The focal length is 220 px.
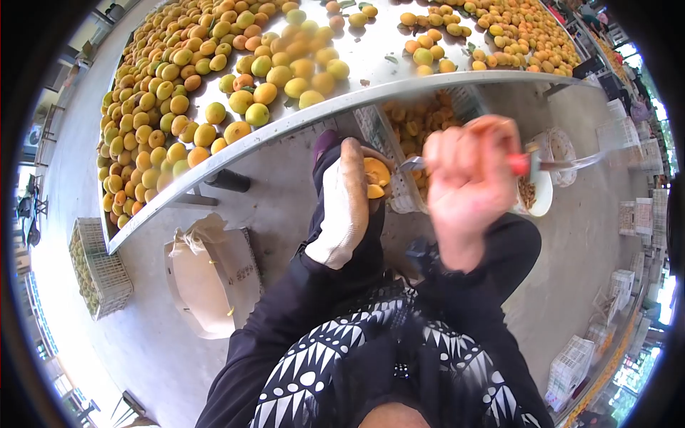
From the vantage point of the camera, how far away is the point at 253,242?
75.3cm

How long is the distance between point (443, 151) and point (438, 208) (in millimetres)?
56

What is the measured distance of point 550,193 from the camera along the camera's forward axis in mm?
539

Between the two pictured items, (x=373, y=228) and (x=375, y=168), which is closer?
(x=375, y=168)

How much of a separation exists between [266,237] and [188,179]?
1.498ft

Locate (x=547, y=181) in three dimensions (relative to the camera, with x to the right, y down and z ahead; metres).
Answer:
(0.717, -0.170, 0.544)

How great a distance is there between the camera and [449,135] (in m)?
0.16

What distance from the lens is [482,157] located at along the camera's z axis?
5.41 inches

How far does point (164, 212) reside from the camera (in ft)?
2.59

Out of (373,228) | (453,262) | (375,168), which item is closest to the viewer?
(453,262)

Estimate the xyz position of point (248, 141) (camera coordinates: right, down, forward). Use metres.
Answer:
(-0.160, -0.135, 0.300)

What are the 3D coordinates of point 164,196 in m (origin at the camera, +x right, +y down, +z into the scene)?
(-0.347, -0.059, 0.298)

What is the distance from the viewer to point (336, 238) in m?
0.24

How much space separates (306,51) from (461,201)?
15.99 inches

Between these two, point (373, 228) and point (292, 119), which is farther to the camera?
point (373, 228)

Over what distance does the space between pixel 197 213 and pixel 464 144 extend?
2.976 ft

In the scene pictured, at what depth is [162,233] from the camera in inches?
29.20

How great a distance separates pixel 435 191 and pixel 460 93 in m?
0.62

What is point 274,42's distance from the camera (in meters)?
0.30

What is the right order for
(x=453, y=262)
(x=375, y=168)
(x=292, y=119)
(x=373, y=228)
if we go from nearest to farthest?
(x=453, y=262), (x=375, y=168), (x=292, y=119), (x=373, y=228)

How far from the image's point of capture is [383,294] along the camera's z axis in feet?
1.20

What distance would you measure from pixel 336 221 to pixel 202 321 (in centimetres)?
58.2
